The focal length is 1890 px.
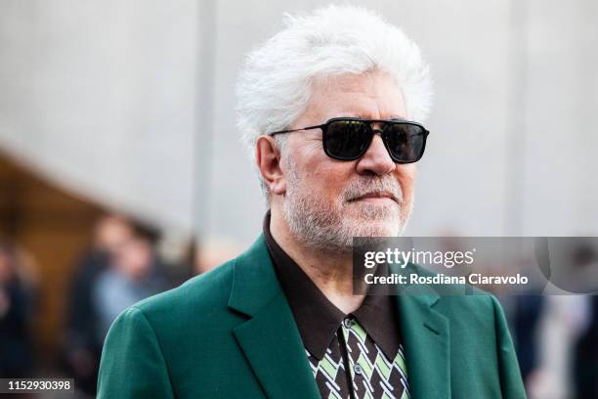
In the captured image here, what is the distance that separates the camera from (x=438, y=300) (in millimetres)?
4773

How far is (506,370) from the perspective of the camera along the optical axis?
462 centimetres

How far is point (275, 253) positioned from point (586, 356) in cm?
795

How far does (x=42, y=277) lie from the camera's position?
1670 centimetres

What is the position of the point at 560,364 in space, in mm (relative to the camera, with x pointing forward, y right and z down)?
(13039, 1803, 1136)

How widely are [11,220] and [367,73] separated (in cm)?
1350

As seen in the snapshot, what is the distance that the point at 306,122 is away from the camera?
4.54m

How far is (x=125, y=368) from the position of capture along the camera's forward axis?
4172 millimetres

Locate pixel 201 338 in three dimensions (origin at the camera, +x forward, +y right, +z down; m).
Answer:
(4.27, -0.22, 0.31)

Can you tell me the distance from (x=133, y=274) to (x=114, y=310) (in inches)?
13.8

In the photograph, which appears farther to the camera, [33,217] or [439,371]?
[33,217]

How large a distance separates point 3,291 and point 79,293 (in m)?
0.71

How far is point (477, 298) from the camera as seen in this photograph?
480cm

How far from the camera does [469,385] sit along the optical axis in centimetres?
448

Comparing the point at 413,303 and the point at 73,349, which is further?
the point at 73,349

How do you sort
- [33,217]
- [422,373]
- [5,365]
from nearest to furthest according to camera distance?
[422,373] < [5,365] < [33,217]

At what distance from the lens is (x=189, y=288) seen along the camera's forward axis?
14.7 feet

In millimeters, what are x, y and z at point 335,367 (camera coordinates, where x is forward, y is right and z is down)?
(4312, 84, 382)

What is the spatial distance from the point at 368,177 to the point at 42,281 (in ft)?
41.2

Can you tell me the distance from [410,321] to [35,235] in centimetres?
1325

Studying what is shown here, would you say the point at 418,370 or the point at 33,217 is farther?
the point at 33,217

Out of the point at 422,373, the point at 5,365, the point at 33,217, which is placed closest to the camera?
the point at 422,373

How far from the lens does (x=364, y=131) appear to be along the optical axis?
4.39 m
